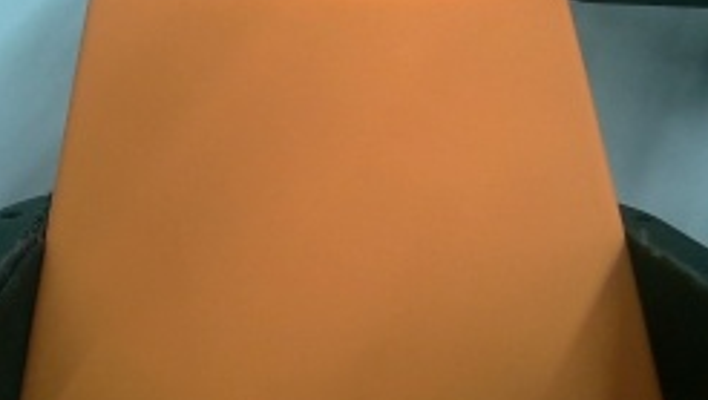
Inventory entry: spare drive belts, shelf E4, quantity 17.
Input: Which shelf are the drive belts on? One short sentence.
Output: The drive belts are on shelf E4.
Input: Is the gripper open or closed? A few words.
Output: Open, around something wide
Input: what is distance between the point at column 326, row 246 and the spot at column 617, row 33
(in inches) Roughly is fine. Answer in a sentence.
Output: I get 6 in.
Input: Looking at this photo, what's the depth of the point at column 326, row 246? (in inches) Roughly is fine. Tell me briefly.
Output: Approximately 3 in.
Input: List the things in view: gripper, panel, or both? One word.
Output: Both
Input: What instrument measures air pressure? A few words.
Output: A barometer
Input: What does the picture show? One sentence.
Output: A large, flat, plain orange object fills most of the view, with dark gripper parts at either side and a pale grey surface behind.
